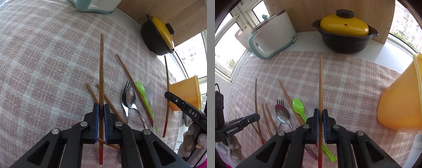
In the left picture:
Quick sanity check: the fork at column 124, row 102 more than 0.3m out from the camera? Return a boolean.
False
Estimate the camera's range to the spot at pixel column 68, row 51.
Approximately 0.144m.
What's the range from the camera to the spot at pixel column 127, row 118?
Approximately 0.174m.
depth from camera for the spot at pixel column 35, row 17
Approximately 0.117m.
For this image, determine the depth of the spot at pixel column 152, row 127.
Approximately 0.215m.
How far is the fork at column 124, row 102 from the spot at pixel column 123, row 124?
Approximately 0.103m.
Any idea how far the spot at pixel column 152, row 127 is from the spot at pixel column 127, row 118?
Approximately 0.114m.
